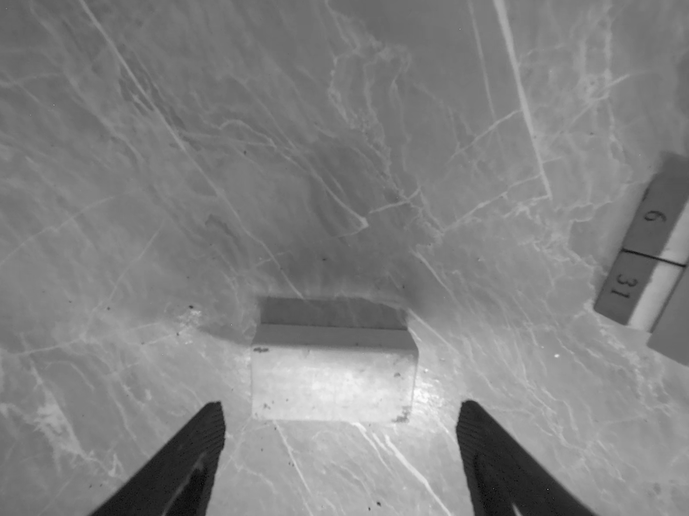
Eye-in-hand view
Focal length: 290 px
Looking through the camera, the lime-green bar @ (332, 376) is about 4in away.
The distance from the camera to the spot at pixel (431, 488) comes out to 6in.
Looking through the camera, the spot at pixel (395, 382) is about 4in away.
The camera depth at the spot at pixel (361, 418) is 4in.
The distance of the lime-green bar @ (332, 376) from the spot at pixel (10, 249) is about 5in.
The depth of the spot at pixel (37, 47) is 4in.
